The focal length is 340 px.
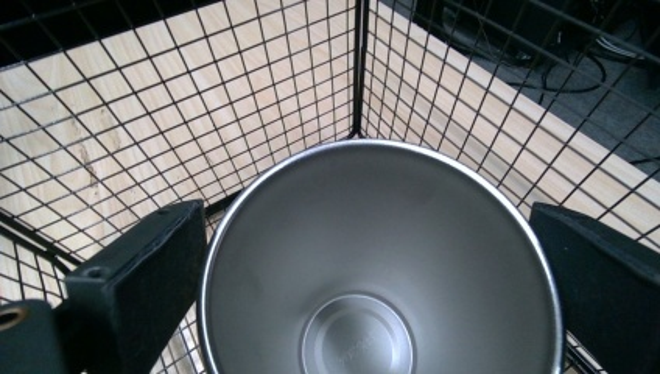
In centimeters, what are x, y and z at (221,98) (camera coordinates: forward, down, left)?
(30.5, -7.9, 9.7)

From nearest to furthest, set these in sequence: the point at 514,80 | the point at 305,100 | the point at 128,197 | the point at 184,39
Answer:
the point at 128,197, the point at 305,100, the point at 184,39, the point at 514,80

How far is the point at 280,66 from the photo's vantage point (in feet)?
1.080

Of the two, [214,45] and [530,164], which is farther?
[214,45]

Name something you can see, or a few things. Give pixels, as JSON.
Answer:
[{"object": "yellow steel-lined cup", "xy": [380, 264]}]

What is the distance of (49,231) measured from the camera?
0.229m

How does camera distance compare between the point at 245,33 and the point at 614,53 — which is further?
the point at 614,53

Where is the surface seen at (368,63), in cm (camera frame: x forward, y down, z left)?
(32.9, -12.0, -3.8)

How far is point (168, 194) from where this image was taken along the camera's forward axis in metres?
0.245

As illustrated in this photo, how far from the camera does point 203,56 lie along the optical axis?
1.130 feet

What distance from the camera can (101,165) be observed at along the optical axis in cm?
26.2

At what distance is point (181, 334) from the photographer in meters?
0.184

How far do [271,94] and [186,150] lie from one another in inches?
3.56

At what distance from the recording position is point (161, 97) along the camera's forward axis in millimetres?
308

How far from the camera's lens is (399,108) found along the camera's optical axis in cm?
29.0

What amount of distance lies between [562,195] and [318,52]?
0.248 m

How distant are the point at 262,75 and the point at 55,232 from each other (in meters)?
0.207

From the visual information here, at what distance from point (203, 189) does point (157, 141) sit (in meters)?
0.069
